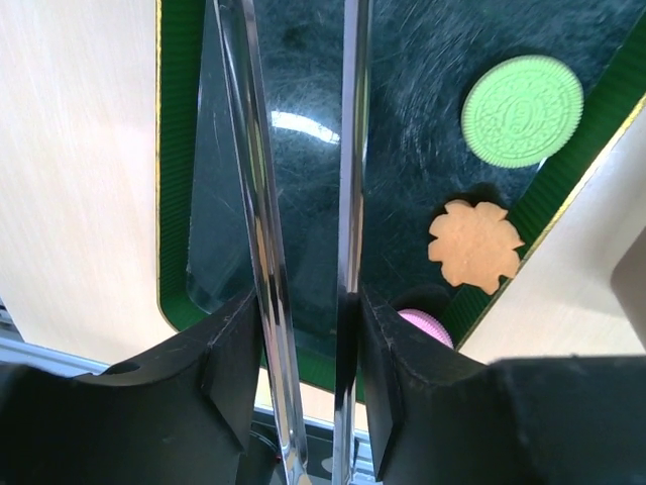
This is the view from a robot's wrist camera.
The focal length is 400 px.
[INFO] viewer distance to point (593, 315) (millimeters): 213
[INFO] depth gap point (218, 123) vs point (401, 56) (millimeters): 36
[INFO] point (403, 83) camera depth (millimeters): 165
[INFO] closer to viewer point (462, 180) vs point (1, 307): point (462, 180)
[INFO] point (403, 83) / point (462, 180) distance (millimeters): 52
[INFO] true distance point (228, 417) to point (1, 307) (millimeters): 368
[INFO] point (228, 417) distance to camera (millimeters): 88
